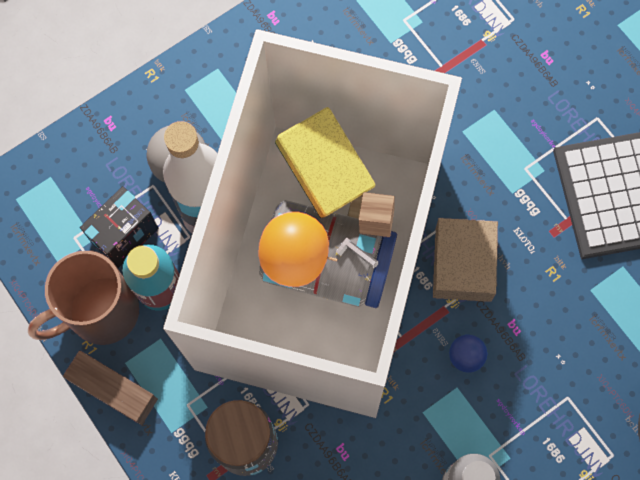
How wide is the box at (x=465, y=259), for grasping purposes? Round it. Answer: about 7 cm
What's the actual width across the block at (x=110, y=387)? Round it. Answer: about 3 cm
